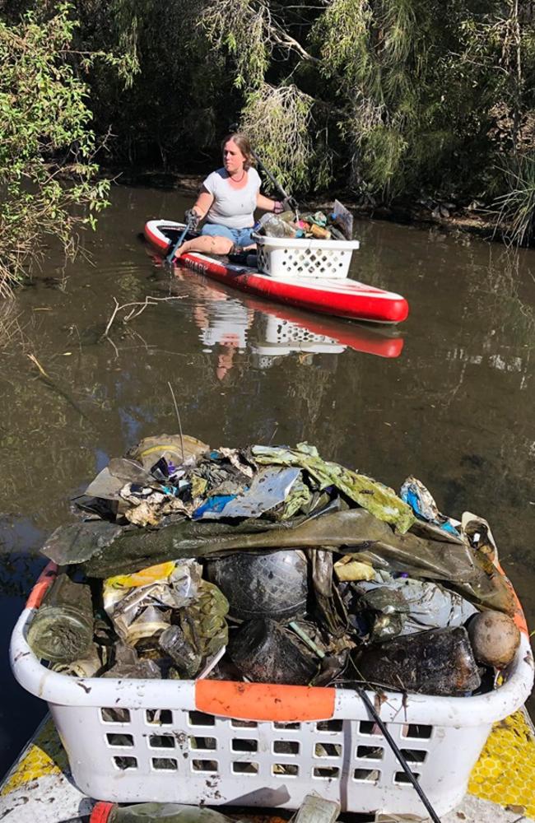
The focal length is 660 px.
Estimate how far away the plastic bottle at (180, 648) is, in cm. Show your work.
Endpoints: (164, 630), (196, 675)
Actual span ≈ 16.8 cm
Span in the image = sqrt((196 - 164)^2 + (675 - 630)^2) = 55 px
Depth = focal length * actual span / span in the image = 660 * 16.8 / 55 = 201.6 cm
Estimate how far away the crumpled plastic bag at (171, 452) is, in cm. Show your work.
Endpoints: (127, 456), (208, 445)
Actual span ≈ 34.5 cm
Span in the image = sqrt((208 - 127)^2 + (456 - 445)^2) = 82 px
Depth = focal length * actual span / span in the image = 660 * 34.5 / 82 = 277.7 cm
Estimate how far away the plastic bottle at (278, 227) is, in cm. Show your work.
Endpoints: (258, 222), (296, 233)
Actual span ≈ 40.7 cm
Span in the image = sqrt((296 - 258)^2 + (233 - 222)^2) = 40 px
Depth = focal length * actual span / span in the image = 660 * 40.7 / 40 = 671.6 cm
